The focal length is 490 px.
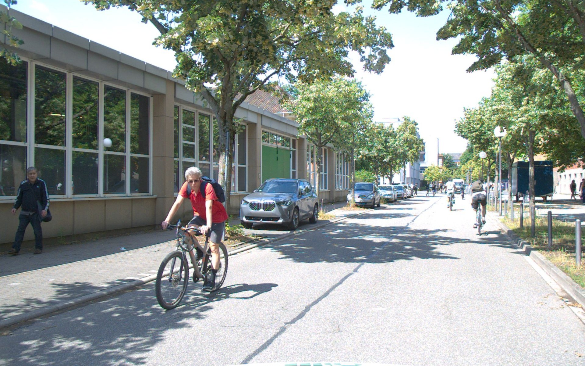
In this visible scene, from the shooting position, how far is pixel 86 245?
11751 mm

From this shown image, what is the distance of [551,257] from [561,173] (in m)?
63.7

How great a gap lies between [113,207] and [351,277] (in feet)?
27.6

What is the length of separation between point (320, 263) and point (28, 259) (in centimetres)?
573

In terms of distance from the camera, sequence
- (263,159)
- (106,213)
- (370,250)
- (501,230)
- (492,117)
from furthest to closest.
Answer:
(263,159)
(492,117)
(501,230)
(106,213)
(370,250)

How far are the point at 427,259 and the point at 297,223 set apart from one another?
7.07 meters

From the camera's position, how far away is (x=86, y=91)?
1453 centimetres

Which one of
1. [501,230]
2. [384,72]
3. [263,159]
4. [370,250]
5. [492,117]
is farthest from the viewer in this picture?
[263,159]

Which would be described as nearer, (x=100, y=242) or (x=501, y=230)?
(x=100, y=242)

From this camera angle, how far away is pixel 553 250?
1058 centimetres

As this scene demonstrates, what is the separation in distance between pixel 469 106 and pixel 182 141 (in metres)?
26.4

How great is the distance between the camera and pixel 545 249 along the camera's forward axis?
35.1 ft

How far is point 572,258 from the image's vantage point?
369 inches

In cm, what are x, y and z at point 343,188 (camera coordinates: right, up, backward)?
(404, -72, -4291)

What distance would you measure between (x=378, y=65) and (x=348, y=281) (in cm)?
630

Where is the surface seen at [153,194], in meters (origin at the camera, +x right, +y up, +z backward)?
(-4.63, -0.44, -15.77)

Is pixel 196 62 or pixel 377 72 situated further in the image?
pixel 377 72

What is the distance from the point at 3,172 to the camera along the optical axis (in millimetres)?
11885

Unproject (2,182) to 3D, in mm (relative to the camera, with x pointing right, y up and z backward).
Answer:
(-7023, -49, -11737)

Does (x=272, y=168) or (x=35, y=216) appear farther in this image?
(x=272, y=168)

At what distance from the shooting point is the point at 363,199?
30977 mm

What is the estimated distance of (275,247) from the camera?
1216 centimetres

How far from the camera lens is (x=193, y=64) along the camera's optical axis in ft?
33.8
